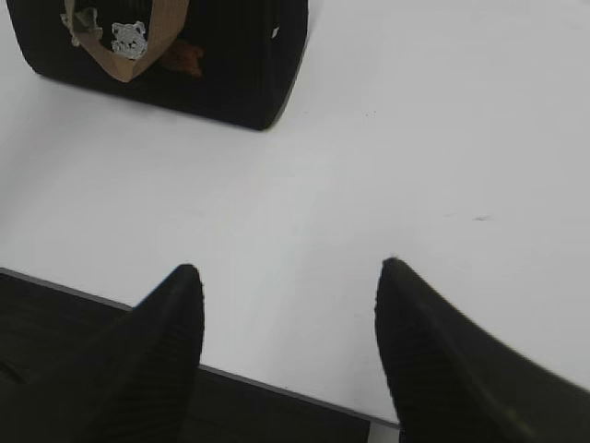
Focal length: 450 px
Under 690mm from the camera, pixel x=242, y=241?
yes
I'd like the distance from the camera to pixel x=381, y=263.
36.5cm.
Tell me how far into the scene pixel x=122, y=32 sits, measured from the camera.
About 39.0cm.
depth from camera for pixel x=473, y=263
Roughly 36.8cm.
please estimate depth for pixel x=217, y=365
Close to 31.7cm.
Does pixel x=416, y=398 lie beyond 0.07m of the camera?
yes
